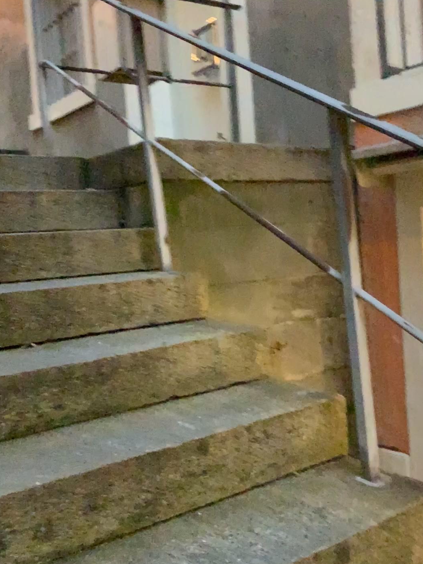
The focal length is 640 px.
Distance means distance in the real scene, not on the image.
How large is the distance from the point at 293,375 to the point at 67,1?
2299mm

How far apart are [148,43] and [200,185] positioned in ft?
5.86

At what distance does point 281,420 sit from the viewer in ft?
5.44

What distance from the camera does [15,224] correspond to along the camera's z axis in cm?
233

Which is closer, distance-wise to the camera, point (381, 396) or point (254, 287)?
point (254, 287)

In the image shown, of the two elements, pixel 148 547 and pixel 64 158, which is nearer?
pixel 148 547

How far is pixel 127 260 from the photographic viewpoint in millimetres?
2421

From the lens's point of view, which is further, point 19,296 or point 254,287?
point 254,287

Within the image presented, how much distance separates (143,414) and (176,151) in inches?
50.6

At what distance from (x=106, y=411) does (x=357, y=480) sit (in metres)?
0.66

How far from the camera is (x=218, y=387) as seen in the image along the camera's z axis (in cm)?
193

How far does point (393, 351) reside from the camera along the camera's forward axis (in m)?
2.90

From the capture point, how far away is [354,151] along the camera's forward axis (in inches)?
110

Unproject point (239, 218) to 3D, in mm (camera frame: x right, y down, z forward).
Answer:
(119, -268, 2693)

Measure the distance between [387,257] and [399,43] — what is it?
1.08 metres

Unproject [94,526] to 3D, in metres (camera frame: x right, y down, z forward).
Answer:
(-0.24, 0.50, 1.33)

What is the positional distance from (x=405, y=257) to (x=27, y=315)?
67.2 inches

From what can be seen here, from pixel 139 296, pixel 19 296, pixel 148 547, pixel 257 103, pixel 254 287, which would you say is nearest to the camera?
pixel 148 547

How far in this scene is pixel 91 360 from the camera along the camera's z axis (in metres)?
1.69

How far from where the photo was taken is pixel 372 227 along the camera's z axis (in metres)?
2.94

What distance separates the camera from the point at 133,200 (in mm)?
2587

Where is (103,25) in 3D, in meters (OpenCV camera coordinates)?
(-0.58, -1.39, 3.44)

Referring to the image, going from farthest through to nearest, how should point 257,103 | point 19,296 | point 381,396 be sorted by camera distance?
point 257,103 → point 381,396 → point 19,296
